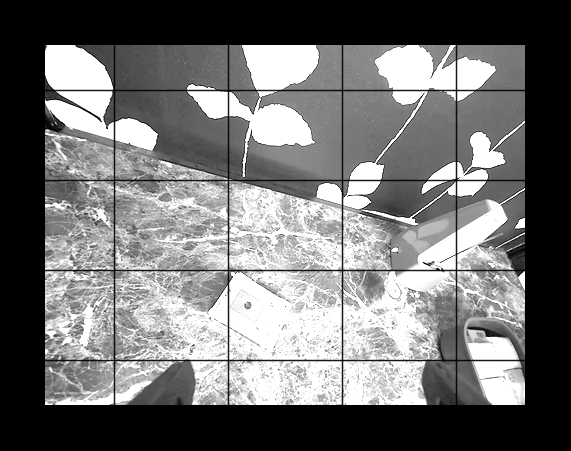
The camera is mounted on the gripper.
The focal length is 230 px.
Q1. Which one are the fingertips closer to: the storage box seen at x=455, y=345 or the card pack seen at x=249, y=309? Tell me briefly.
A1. The card pack is the nearer one.

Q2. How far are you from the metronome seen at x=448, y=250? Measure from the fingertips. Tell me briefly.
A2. About 40.8 centimetres straight-line.

